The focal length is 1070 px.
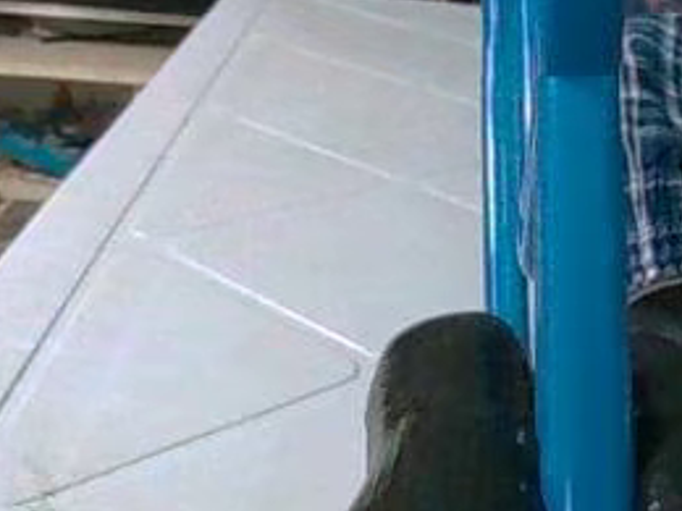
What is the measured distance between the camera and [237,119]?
0.524 metres

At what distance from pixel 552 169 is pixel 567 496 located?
0.024m

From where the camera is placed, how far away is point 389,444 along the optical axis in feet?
0.246

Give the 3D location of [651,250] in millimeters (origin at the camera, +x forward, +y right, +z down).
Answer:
(216, 65, -1)

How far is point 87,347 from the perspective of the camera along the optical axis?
320mm

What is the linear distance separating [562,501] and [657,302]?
18.7cm

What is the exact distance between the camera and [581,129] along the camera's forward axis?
0.077m

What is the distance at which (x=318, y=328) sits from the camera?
1.098 feet

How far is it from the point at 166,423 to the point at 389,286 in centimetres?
10.5

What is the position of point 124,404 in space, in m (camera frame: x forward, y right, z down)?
(0.293, -0.058, 0.041)

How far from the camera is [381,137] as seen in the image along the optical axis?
0.510 metres

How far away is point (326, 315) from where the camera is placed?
1.122 ft

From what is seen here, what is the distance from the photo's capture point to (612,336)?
0.070 meters

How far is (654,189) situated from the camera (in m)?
0.225

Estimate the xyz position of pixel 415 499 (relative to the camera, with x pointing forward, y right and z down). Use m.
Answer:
(0.066, 0.005, 0.015)
